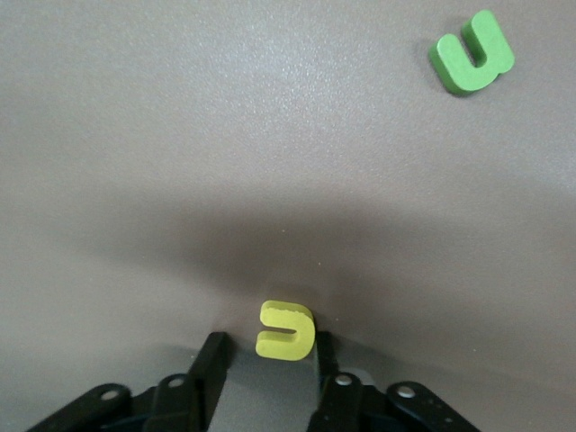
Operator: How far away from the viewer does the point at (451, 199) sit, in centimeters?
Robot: 14.3 cm.
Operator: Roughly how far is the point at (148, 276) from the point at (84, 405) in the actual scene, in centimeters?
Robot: 5.6 cm.
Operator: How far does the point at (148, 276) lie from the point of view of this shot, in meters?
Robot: 0.149 m.
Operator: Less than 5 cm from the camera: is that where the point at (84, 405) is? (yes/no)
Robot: No.
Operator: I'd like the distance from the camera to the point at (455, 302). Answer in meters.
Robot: 0.151 m.
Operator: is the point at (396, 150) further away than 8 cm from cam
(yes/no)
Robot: Yes.
